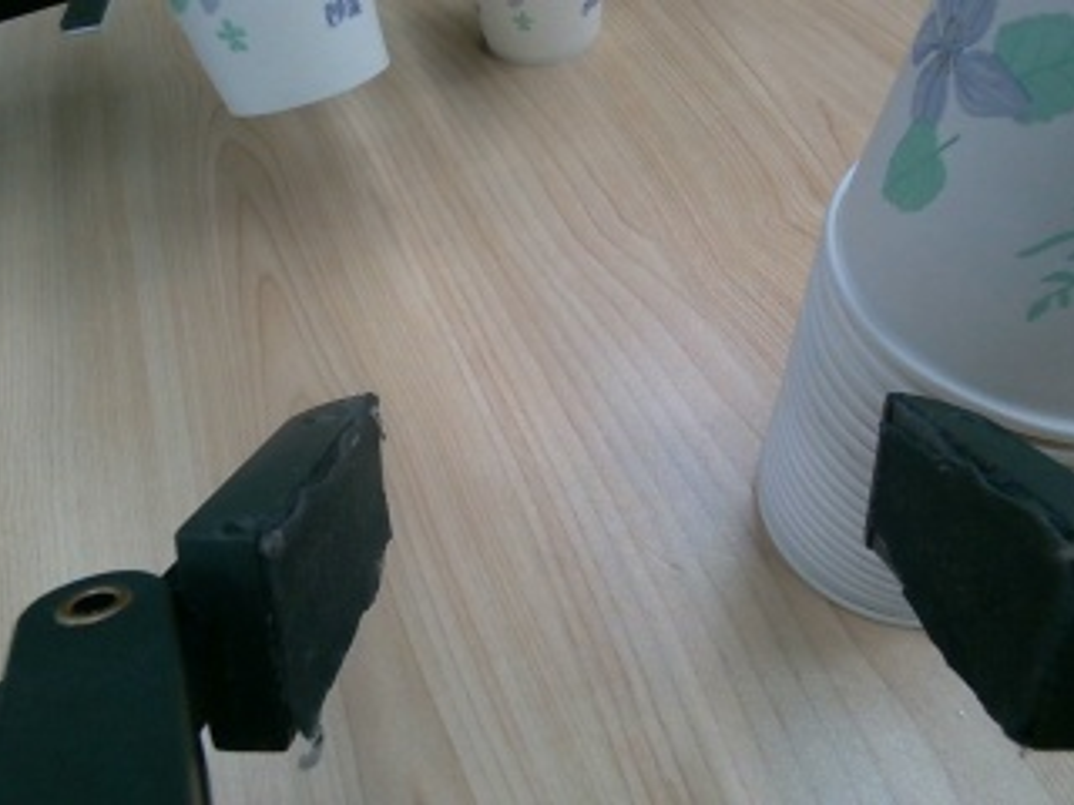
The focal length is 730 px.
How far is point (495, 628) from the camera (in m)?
0.19
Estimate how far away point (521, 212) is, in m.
0.27
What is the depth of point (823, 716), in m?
0.17
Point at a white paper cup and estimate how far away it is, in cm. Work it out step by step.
Pixel: (286, 51)
Edges: (199, 58), (387, 58)
Apparent span = 387 - 199 = 188 px
True span ~ 5.5 cm
Distance from the camera = focal length * true span / apparent span = 730 * 5.5 / 188 = 21.4 cm
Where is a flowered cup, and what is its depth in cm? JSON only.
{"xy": [1058, 239], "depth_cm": 8.5}
